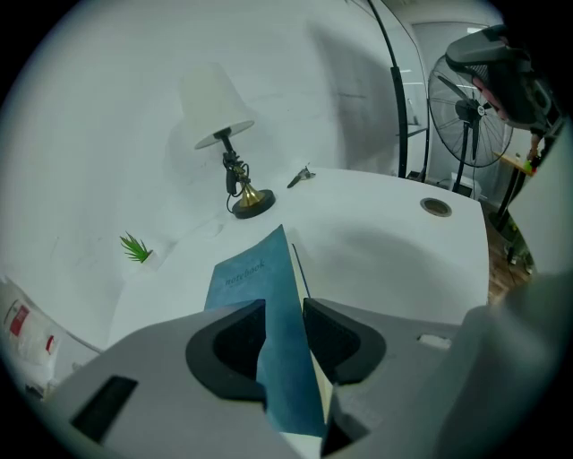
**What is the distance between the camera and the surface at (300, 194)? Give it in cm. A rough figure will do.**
roughly 38 cm

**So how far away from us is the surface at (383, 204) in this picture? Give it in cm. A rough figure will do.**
roughly 24 cm

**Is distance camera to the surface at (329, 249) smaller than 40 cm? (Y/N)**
Y

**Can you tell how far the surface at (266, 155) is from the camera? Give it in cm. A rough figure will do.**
roughly 46 cm

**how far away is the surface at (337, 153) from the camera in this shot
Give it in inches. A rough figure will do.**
roughly 26 in

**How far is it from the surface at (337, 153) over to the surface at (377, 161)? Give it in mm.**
roughly 585 mm

